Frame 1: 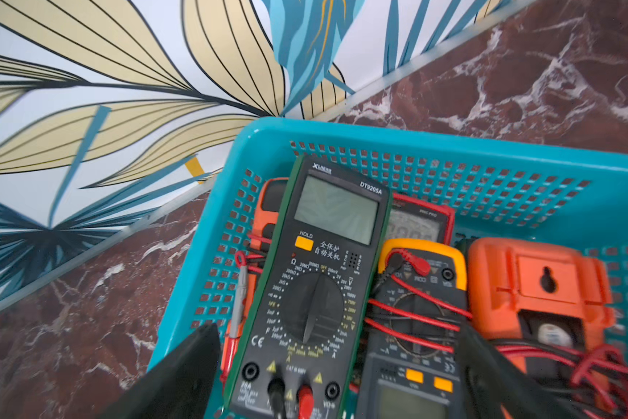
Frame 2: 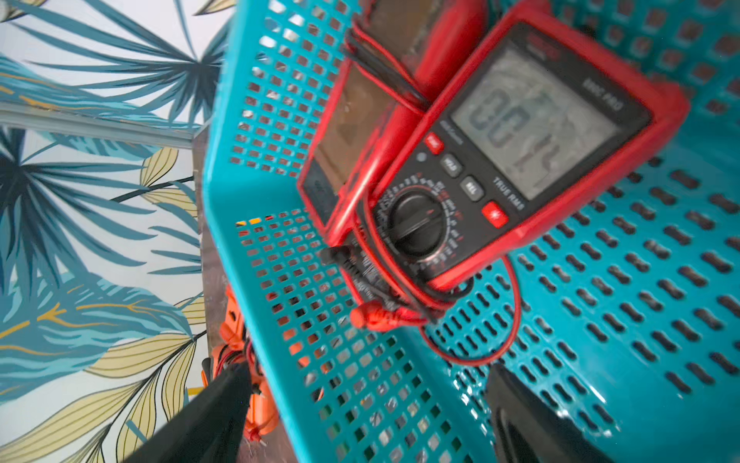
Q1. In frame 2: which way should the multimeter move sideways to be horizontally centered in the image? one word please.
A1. left

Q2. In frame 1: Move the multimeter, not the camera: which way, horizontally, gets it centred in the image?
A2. left

